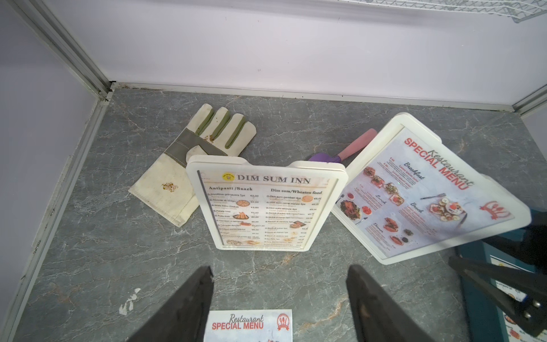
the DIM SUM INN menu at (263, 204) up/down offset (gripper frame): down: 59 millimetres
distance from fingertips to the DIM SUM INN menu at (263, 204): 148 millimetres
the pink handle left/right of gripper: right
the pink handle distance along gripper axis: 359 millimetres
